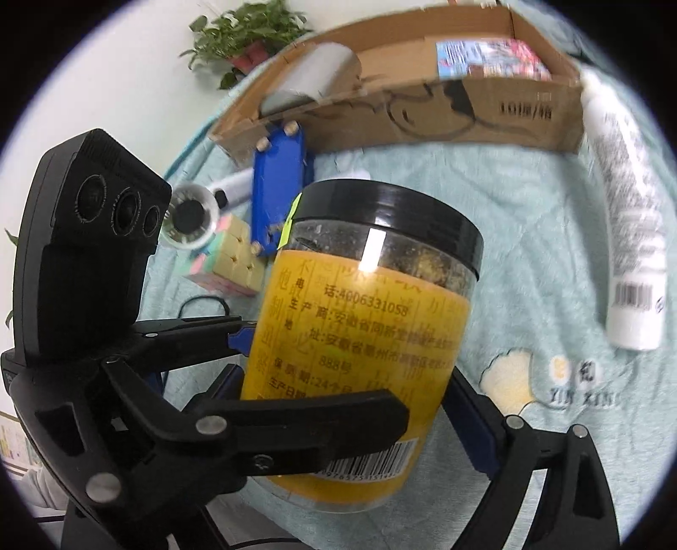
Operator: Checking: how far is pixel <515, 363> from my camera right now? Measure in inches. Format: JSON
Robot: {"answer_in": 4}
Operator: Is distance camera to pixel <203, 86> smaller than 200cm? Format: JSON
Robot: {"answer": true}
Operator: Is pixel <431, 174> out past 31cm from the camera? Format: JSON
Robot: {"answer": false}
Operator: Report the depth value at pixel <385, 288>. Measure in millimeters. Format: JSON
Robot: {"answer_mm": 74}
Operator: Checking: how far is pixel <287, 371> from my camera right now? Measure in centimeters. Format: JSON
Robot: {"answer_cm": 8}
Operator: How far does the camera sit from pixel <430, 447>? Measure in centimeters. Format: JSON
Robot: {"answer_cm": 12}
